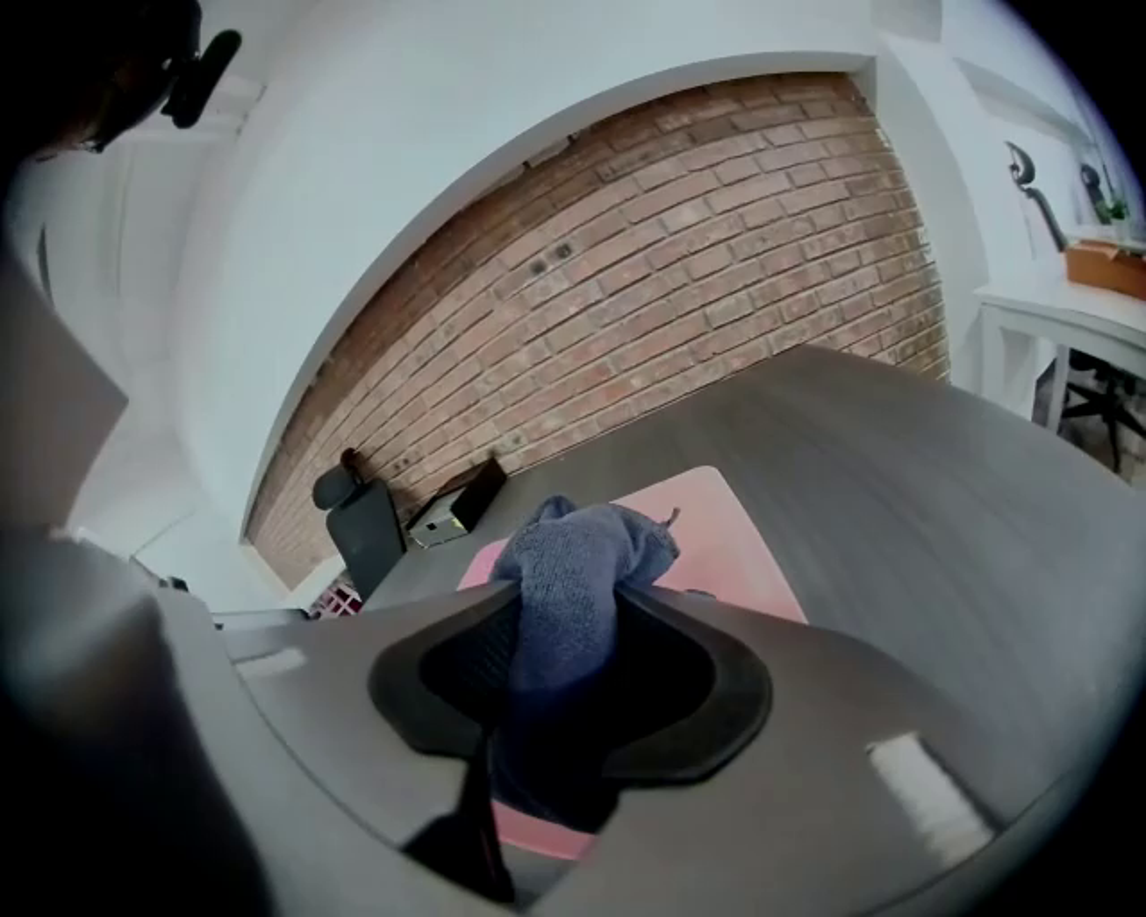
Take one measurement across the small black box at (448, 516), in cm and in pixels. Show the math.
Actual span ~ 30.2 cm
Opposite edges: (421, 544), (498, 466)
Span in the image = sqrt((498 - 421)**2 + (544 - 466)**2) = 110 px
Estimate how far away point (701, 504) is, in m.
0.305
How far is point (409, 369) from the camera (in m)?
0.728
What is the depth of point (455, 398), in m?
0.743
